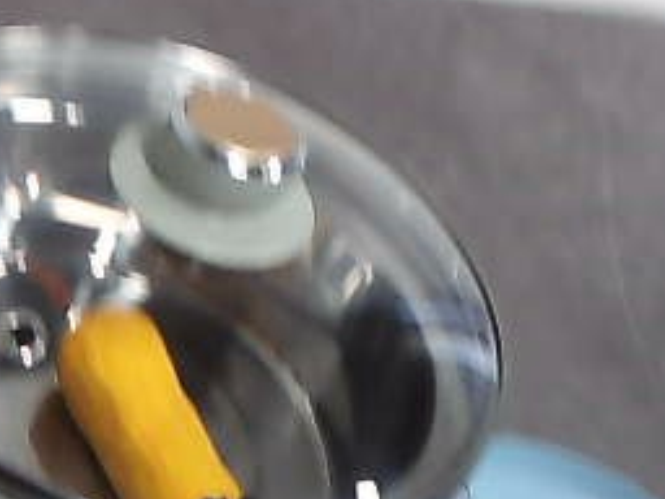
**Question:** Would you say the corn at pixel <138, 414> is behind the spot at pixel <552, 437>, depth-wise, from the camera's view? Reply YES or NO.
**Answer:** NO.

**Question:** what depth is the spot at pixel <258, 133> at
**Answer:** Around 36.4 cm.

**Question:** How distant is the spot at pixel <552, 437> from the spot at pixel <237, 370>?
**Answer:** Around 21.8 cm.

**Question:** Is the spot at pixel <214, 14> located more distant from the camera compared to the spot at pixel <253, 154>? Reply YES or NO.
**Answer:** YES.

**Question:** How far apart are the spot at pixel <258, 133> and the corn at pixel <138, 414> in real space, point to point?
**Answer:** Around 11.2 cm.

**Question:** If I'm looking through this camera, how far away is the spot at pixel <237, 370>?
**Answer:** Around 48.6 cm.

